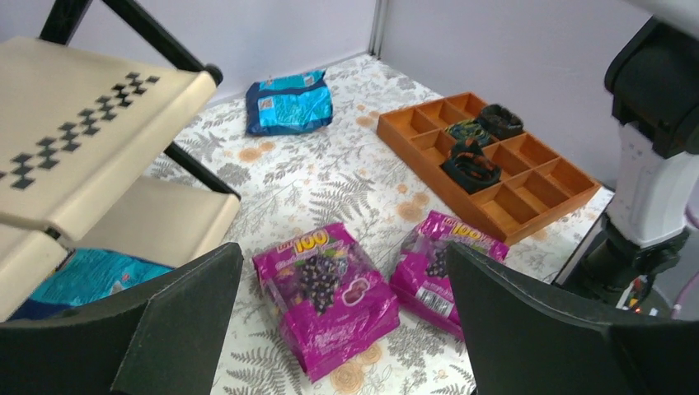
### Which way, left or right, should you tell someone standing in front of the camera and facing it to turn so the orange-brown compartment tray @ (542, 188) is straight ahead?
left

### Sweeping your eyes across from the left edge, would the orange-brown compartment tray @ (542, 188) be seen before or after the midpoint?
after

